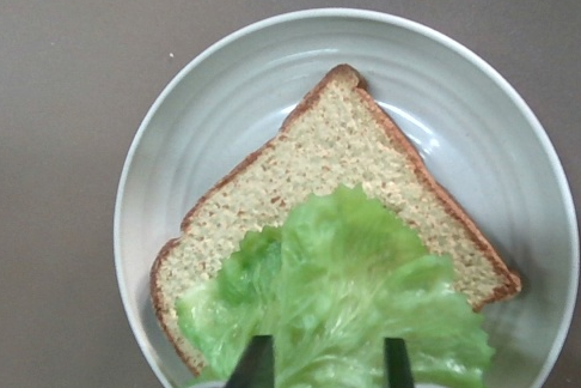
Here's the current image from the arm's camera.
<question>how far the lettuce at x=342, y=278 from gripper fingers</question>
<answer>Estimated at 3.1 centimetres.</answer>
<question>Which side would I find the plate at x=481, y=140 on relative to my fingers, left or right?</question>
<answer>Going by the photo, right.</answer>
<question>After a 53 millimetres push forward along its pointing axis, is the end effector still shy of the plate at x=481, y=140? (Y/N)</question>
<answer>N</answer>
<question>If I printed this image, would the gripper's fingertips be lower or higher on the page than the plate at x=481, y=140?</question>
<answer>The gripper's fingertips are lower in the image.</answer>
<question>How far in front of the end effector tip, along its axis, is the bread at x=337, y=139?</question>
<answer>I'd say 3.7 centimetres.</answer>
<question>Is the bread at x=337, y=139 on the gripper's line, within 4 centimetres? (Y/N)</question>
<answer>N</answer>
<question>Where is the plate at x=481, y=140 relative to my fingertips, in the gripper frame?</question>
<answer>It's 6.0 centimetres to the right, 7.9 centimetres up and 3.4 centimetres forward in the gripper's frame.</answer>
